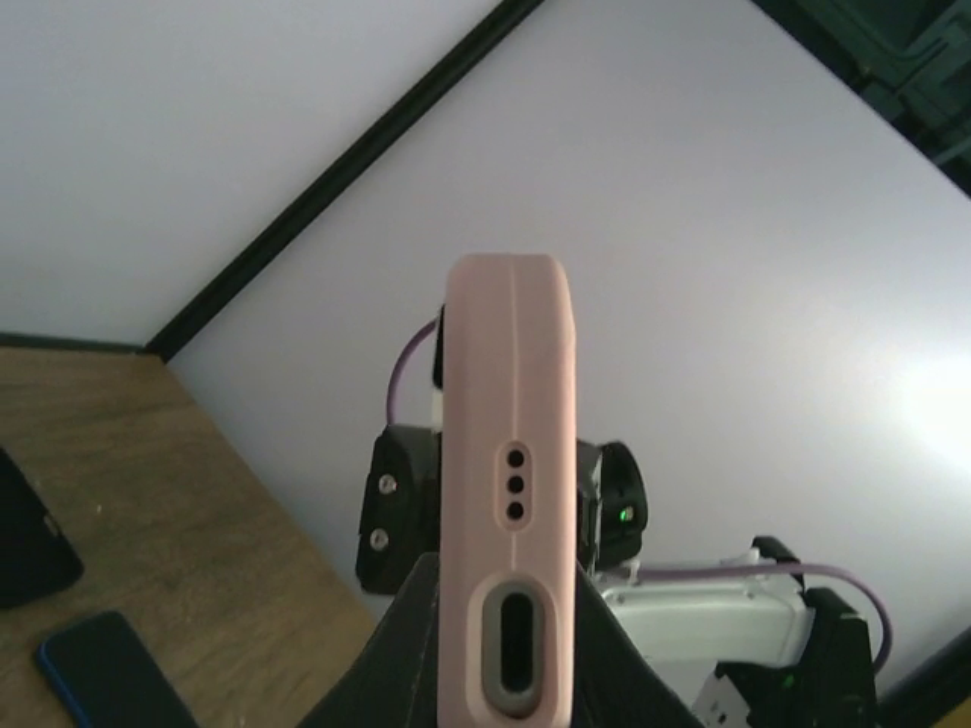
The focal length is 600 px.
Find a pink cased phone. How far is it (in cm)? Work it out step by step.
Position in the image: (510, 348)
Opposite edges: (442, 490), (575, 492)
Apparent span = √((575 - 442)² + (492 - 490)²) = 133 px
True span ≈ 1.4 cm
Depth = focal length · true span / apparent span = 600 · 1.4 / 133 = 6.3 cm
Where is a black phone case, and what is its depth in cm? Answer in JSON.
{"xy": [96, 663], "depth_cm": 42.5}
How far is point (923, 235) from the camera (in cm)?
74.7
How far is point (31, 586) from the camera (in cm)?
43.2
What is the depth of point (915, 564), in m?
0.738
